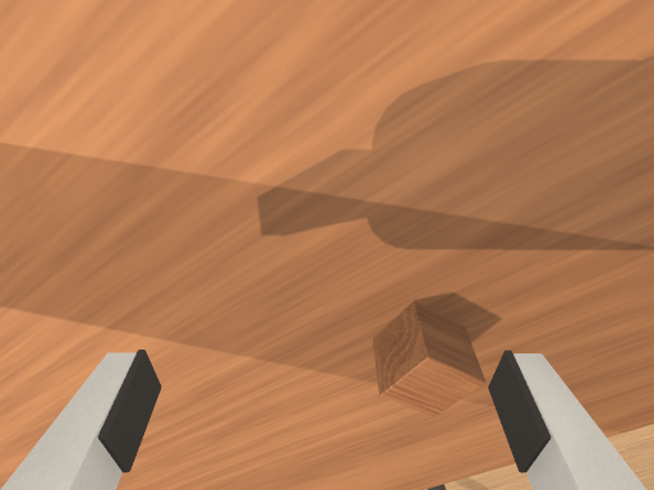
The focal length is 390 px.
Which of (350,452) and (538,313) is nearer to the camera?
(538,313)

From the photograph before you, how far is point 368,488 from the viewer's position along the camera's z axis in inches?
11.41

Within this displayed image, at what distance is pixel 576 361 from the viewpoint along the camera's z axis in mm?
200

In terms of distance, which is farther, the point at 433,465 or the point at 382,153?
the point at 433,465

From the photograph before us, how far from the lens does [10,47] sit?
112 millimetres

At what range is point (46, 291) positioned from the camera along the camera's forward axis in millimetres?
170

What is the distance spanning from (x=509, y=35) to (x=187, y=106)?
9.8 cm

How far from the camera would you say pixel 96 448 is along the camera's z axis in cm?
8.2

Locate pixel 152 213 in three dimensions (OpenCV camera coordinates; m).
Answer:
(-0.066, -0.012, 0.146)

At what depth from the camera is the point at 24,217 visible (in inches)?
5.78

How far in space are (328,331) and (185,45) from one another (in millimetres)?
130

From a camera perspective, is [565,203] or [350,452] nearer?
[565,203]

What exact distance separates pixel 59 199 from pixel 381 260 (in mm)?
124

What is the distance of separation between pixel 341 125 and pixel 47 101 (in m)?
0.092

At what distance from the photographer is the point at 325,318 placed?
0.180 meters

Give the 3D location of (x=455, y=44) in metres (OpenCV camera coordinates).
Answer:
(0.037, -0.058, 0.112)

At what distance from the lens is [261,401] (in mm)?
221
